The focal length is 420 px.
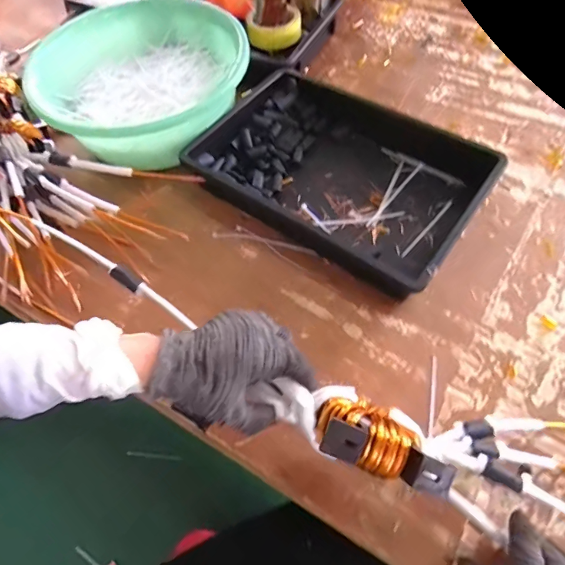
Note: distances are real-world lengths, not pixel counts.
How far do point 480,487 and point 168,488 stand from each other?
0.91m

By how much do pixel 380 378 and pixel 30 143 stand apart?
1.902 feet

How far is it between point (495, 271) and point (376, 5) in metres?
0.65

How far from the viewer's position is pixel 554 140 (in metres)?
0.62

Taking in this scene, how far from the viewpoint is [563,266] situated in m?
0.51

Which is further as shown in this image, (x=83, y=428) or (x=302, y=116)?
(x=83, y=428)

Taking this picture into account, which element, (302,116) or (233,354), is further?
(302,116)

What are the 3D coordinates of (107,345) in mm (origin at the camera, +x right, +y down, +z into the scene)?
(-136, 49, 323)

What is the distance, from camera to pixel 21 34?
0.91 meters

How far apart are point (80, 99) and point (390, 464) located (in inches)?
26.73

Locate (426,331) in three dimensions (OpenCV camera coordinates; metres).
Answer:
(0.167, 0.056, 0.482)

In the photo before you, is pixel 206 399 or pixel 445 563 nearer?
pixel 206 399

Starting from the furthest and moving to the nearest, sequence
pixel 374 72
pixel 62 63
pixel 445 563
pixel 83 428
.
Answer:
pixel 83 428 → pixel 374 72 → pixel 62 63 → pixel 445 563

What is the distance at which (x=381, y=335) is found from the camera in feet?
1.58

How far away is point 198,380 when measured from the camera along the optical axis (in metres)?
0.32

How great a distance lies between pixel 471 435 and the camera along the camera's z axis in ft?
1.24

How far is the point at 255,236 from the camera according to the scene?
1.863 feet

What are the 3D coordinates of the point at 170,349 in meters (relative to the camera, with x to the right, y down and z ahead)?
(-0.088, 0.052, 0.325)

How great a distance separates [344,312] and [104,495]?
914 mm

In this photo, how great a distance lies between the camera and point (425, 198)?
0.58m

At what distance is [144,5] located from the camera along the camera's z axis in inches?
25.87

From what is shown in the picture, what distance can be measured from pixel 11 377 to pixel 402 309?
39.4cm

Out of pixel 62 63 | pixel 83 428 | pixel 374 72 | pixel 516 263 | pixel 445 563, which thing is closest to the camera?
pixel 445 563
